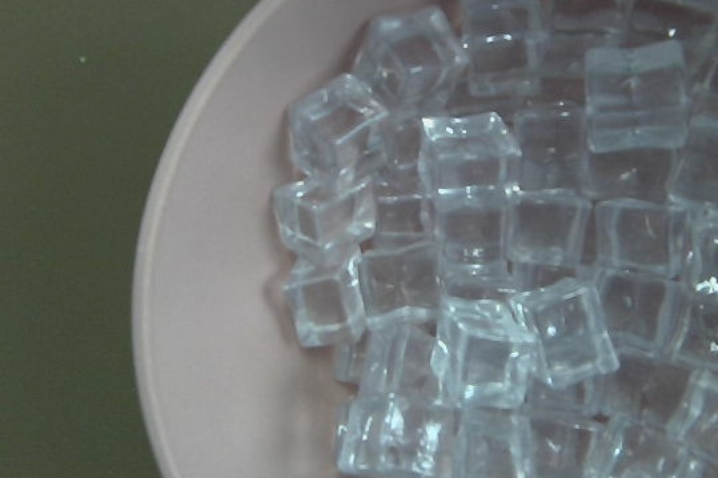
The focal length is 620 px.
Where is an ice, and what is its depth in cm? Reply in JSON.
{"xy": [637, 101], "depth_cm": 16.0}
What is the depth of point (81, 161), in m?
0.239
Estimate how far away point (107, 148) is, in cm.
23.8
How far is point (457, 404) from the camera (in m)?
0.174
